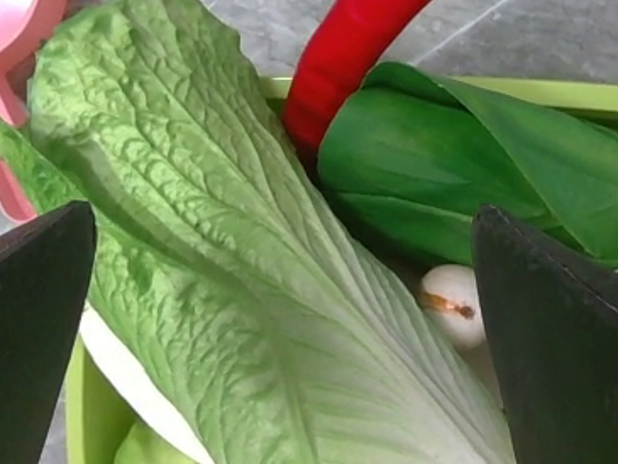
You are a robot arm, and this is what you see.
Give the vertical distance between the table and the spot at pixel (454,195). ~4.0 inches
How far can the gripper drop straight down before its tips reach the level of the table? ~6.8 inches
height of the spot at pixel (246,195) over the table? ~5.5 inches
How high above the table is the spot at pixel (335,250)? ~5.2 inches
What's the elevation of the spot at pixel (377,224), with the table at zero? ~3.7 inches
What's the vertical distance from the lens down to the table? ~12.3 inches
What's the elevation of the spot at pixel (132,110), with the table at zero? ~5.6 inches
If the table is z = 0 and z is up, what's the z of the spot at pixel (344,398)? ~5.9 inches
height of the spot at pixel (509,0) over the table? ~0.0 inches
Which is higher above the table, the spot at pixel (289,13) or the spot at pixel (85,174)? the spot at pixel (85,174)
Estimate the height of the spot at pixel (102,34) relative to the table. ~5.4 inches
